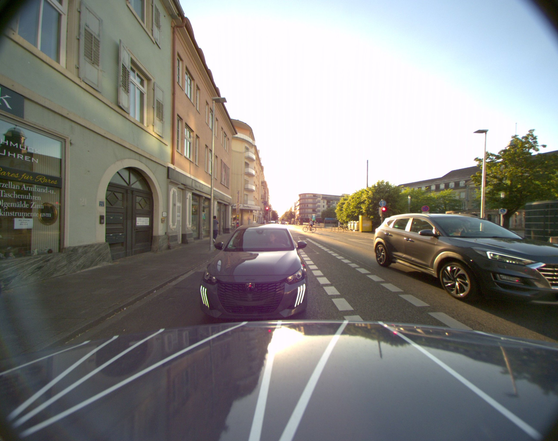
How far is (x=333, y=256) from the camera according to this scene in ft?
28.9

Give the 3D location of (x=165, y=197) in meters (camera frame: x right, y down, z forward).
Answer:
(-5.21, -1.12, 8.93)

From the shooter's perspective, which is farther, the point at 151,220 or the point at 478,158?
the point at 478,158

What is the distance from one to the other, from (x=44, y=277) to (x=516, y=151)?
25650 millimetres

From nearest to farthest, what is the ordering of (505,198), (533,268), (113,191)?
(533,268) → (113,191) → (505,198)

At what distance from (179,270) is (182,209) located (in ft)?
18.2

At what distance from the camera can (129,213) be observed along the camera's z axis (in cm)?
719

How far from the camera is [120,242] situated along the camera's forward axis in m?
6.64

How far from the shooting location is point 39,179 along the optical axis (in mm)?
4617

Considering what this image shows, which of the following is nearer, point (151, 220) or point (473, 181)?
point (151, 220)

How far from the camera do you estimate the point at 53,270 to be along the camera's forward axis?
14.6 feet

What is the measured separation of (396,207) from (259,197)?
35.2m

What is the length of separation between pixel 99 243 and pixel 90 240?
274mm

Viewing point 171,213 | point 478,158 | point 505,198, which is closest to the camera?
point 171,213

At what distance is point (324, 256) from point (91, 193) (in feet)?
27.3

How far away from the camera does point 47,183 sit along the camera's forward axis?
4411mm

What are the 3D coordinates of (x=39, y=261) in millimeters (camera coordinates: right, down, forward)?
(-5383, 878, 4385)

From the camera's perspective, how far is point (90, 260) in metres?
5.36

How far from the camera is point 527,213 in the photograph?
38.5 ft

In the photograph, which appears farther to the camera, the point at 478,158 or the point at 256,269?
the point at 478,158

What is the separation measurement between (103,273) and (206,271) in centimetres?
458

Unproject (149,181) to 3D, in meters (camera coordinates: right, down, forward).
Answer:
(-5.26, -1.65, 7.87)

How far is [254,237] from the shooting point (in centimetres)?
423
